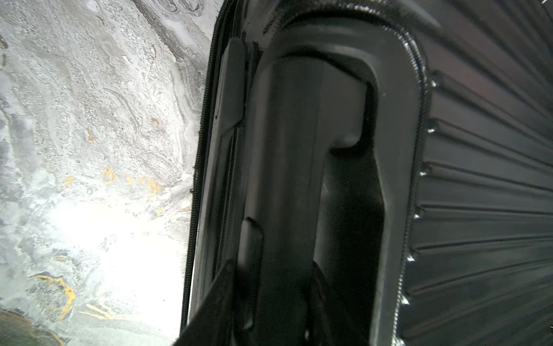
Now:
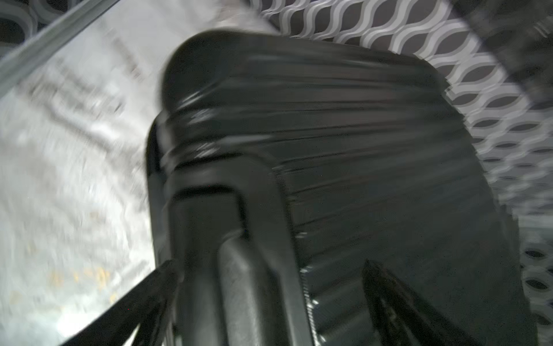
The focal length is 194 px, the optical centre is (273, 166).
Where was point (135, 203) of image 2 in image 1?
[195, 124]
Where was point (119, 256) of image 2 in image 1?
[172, 173]
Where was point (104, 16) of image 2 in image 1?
out of view
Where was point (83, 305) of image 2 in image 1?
[132, 208]
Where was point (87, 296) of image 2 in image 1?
[137, 201]
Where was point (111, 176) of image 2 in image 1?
[177, 86]
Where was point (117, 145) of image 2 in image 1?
[189, 53]
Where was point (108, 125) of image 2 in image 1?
[183, 26]
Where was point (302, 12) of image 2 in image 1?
out of view
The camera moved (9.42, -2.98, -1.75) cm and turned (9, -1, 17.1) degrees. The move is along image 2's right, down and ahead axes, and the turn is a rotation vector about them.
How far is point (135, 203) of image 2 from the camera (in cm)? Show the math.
Same point in image 1: (195, 124)
Lens distortion: small
Without the rotation = (195, 124) rotated by (-9, 1, -17.1) degrees = (196, 178)
Parallax in x = 196 - 135 = 61 px
Pixels from centre = 196 - 273 = -77 px
Depth = (focal length * move right - pixels from centre * move ahead) / parallax = (194 * 9.42 - (-77) * (-1.75)) / 61 = (1827.48 - 134.75) / 61 = 1692.73 / 61 = 27.7 cm
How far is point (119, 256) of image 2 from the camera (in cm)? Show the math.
Same point in image 1: (172, 173)
Lens distortion: small
Without the rotation = (172, 173) rotated by (-9, 1, -17.1) degrees = (184, 233)
Parallax in x = 184 - 119 = 65 px
Pixels from centre = 184 - 273 = -89 px
Depth = (focal length * move right - pixels from centre * move ahead) / parallax = (194 * 9.42 - (-89) * (-1.75)) / 65 = (1827.48 - 155.75) / 65 = 1671.73 / 65 = 25.7 cm
